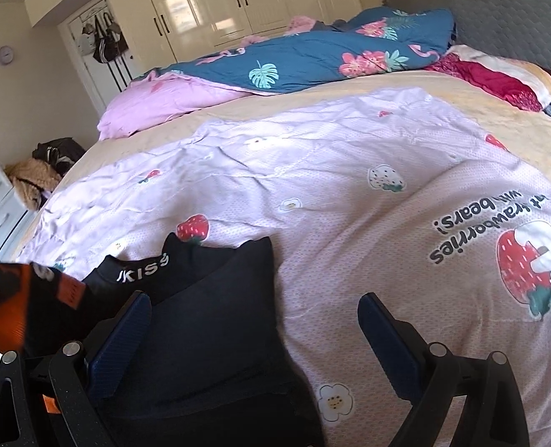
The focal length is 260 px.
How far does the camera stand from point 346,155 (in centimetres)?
41.3

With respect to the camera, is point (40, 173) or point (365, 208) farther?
point (40, 173)

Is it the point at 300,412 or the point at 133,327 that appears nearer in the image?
the point at 133,327

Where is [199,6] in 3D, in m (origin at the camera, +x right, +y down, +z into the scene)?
(-0.664, -2.059, 1.691)

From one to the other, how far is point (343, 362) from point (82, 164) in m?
1.346

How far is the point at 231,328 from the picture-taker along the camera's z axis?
23.0cm

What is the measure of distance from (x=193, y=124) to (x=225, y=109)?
0.428ft

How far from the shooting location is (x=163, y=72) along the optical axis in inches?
40.69

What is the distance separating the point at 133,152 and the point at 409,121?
34.05 inches

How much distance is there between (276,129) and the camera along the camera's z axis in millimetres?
530

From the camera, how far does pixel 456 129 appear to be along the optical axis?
0.382m

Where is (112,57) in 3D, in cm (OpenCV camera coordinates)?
(-193.5, -205.5, 215.6)

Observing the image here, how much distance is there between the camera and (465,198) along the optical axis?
0.274 metres

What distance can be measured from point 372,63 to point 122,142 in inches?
43.78

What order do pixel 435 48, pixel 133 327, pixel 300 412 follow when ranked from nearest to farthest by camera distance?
1. pixel 133 327
2. pixel 300 412
3. pixel 435 48

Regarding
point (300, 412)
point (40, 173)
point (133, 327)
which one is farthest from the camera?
point (40, 173)

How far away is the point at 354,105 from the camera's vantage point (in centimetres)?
55.1

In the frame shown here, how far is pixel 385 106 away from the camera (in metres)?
0.534

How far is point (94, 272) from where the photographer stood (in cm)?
32.7

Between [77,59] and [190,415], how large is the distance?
3808 millimetres

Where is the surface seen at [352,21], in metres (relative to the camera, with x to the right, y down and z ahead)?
(0.467, -1.135, 1.069)

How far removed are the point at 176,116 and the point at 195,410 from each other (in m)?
1.106
